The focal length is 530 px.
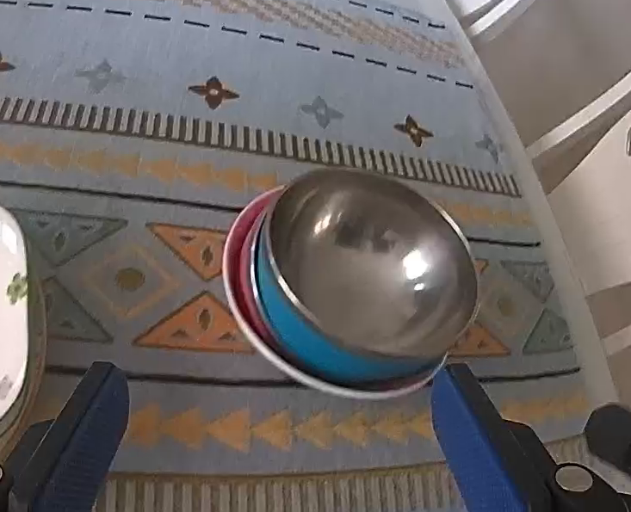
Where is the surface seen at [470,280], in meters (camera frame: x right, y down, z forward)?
(0.084, 0.013, 0.279)

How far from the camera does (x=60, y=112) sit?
1.201 feet

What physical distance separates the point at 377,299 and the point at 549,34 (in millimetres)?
1459

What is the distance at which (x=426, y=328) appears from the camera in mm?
273

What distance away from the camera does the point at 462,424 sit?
3.92 inches

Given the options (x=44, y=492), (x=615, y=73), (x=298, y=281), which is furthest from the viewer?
(x=615, y=73)

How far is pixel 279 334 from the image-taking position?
0.248m

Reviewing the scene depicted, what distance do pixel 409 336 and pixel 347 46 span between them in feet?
1.274

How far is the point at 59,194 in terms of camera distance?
33.1cm

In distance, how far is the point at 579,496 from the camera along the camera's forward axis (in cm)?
7.4

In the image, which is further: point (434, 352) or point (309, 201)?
point (309, 201)

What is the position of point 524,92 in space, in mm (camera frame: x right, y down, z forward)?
(699, -530, 1595)

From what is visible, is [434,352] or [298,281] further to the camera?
[298,281]

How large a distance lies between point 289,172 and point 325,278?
0.153 meters

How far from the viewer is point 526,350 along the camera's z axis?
411mm

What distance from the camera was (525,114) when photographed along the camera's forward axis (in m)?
1.682

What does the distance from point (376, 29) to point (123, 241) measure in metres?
0.428
